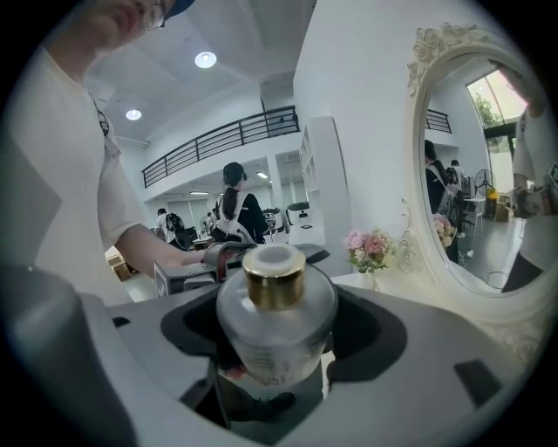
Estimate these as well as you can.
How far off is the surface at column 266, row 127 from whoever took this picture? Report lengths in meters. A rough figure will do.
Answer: 3.1 m from the camera.
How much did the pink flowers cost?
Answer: Can't tell from the photo.
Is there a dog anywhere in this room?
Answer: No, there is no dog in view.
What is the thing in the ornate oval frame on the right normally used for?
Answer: It is a mirror, normally used for looking at your reflection.
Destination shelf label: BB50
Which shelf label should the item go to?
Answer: BB50
